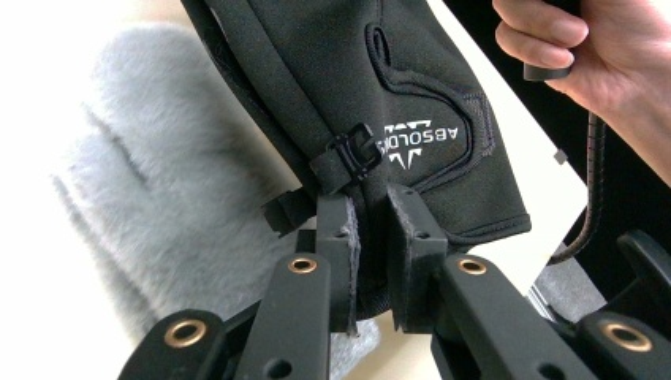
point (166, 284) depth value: 14.5cm
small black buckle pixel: (353, 151)
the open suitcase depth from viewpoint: open suitcase not found
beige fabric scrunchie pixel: no beige fabric scrunchie visible
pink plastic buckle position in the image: not in the image
